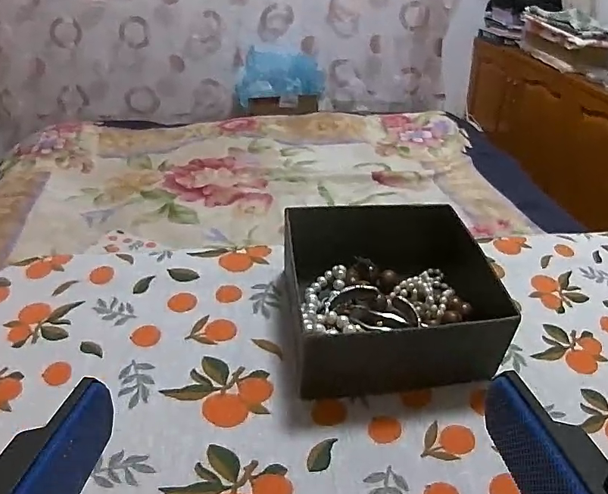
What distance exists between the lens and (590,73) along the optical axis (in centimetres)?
149.5

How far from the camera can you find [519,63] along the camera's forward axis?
1.793 m

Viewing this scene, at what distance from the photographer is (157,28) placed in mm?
1812

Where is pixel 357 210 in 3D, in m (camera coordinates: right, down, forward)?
(0.039, -0.027, 0.340)

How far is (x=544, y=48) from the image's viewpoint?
163.0cm

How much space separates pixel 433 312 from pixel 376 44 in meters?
1.997

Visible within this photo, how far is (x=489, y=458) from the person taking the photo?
9.10 inches

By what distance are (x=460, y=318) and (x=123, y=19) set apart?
199.9 cm

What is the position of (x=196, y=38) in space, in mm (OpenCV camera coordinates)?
(-474, -923, 1881)

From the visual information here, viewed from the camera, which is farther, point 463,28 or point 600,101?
point 463,28

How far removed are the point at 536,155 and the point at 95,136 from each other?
5.535ft

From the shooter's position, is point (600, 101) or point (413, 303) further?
point (600, 101)

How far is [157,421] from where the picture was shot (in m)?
0.248

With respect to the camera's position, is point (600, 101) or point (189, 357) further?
point (600, 101)

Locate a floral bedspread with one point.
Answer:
(226, 180)

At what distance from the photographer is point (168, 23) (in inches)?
71.40

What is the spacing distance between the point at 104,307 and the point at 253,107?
172.1cm

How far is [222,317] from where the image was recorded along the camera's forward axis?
32.2cm

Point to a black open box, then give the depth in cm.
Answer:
[400, 346], 24.4 cm
